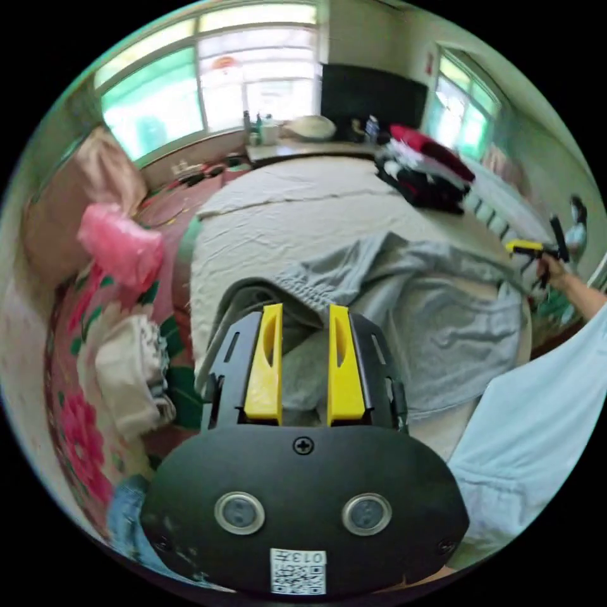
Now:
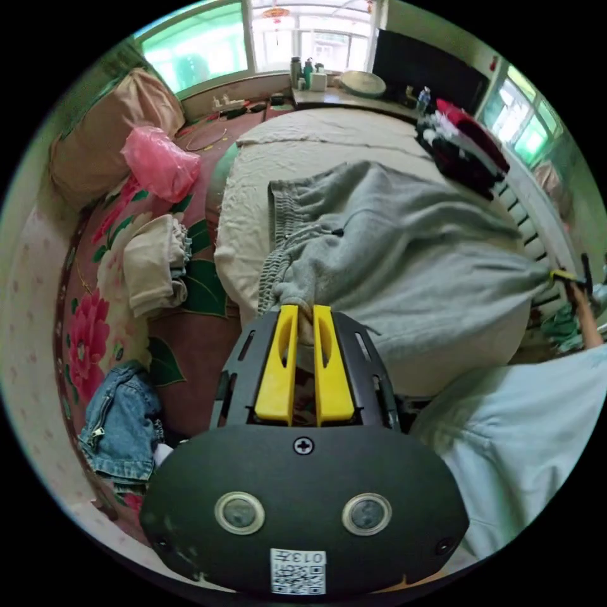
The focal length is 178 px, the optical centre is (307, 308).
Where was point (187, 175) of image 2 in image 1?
[150, 259]
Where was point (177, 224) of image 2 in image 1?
[147, 323]
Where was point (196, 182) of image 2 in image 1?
[161, 265]
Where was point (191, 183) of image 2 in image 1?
[156, 268]
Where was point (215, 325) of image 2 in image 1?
hidden
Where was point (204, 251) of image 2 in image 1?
[182, 355]
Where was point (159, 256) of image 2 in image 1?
[132, 374]
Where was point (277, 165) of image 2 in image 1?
[245, 239]
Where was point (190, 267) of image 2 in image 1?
[171, 376]
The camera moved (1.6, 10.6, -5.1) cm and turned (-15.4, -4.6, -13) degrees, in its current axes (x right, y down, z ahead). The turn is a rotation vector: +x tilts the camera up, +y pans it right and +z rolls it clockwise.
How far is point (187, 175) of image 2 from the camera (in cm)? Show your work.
Same point in image 1: (150, 259)
Lens distortion: too large to triangulate
Estimated depth ≈ 45.8 cm
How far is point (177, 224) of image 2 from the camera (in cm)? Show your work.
Same point in image 1: (147, 323)
Lens distortion: too large to triangulate
Estimated depth ≈ 41.1 cm
